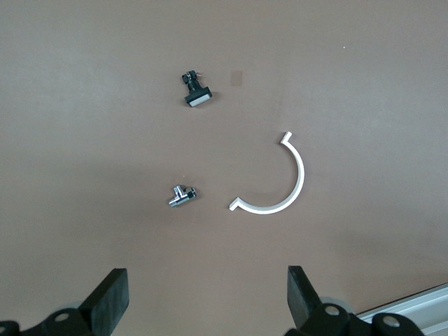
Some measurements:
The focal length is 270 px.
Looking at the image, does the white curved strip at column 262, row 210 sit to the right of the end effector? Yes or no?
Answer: yes
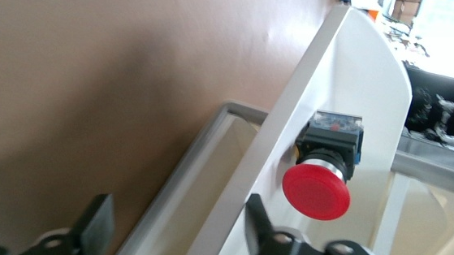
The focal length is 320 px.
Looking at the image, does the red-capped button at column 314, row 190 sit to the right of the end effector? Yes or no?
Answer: yes
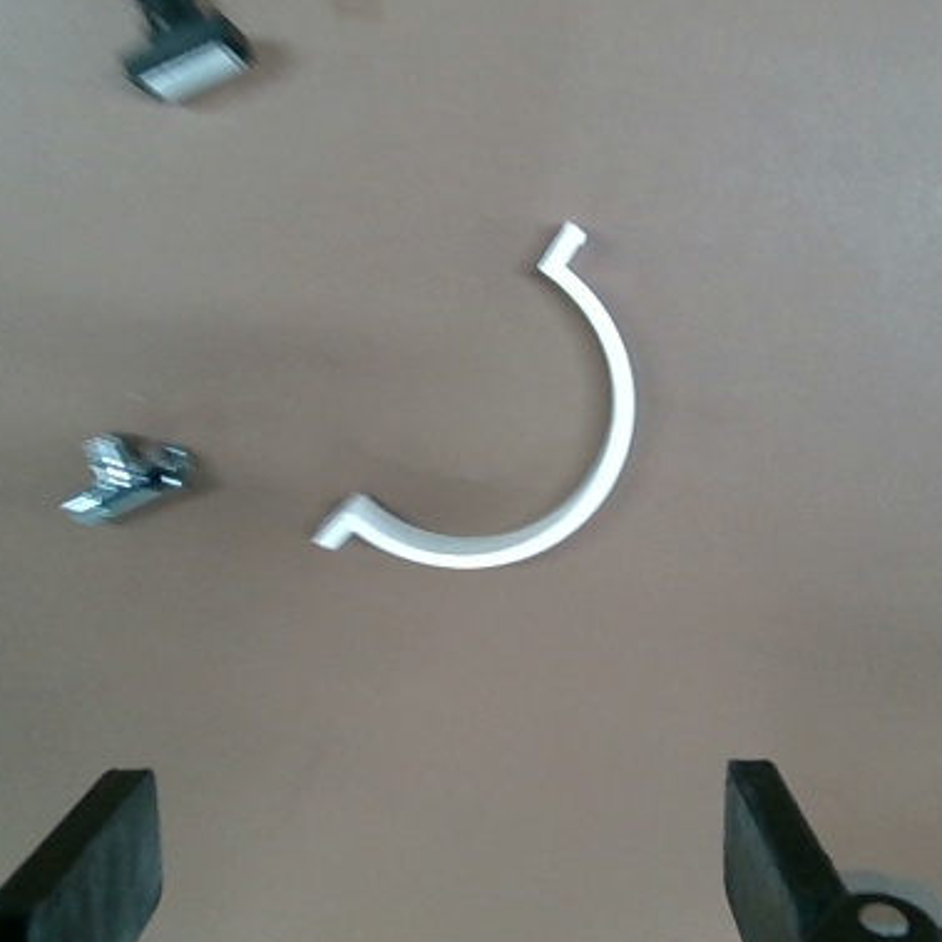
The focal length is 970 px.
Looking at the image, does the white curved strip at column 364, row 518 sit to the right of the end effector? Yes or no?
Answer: no
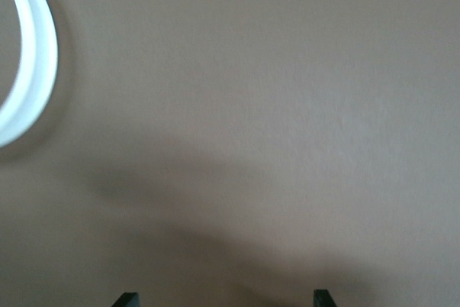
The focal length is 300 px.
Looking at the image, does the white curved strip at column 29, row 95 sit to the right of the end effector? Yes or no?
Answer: no
